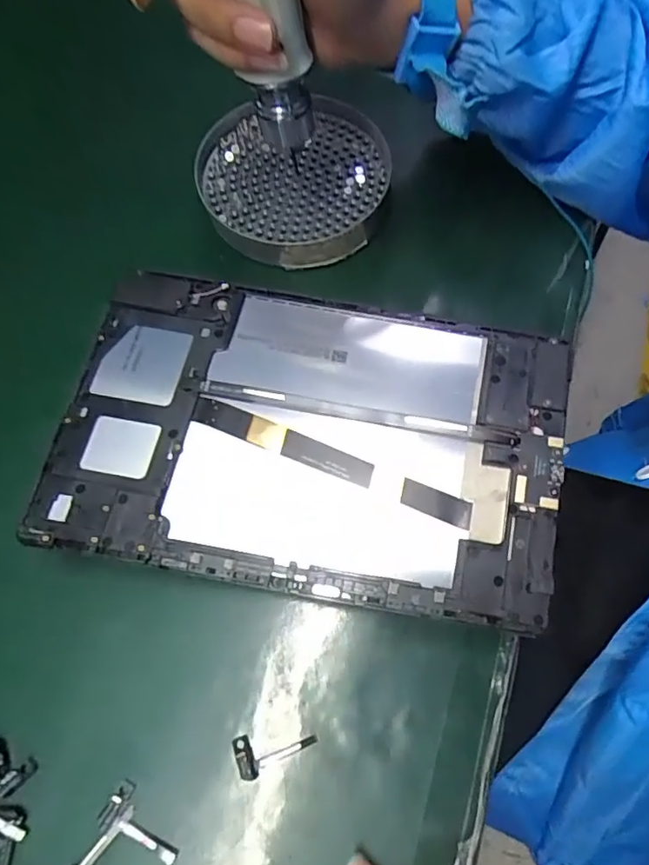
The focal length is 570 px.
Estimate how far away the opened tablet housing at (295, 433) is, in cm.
27.8
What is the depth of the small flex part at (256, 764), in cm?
25.2
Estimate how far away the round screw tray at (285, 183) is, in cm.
34.4
